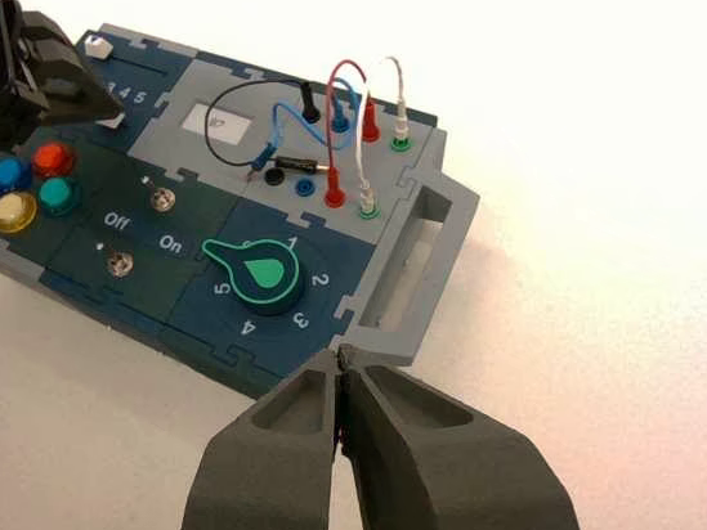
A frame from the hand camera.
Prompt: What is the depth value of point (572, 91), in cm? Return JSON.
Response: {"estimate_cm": 47.7}

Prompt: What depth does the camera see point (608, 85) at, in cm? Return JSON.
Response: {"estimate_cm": 47.8}

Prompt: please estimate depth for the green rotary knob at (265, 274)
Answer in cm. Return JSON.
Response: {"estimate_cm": 31.9}

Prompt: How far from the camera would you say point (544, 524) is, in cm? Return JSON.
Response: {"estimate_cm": 7.2}

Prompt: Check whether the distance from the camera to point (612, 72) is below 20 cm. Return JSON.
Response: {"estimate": false}

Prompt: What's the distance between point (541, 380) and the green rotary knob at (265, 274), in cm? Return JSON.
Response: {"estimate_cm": 19.6}

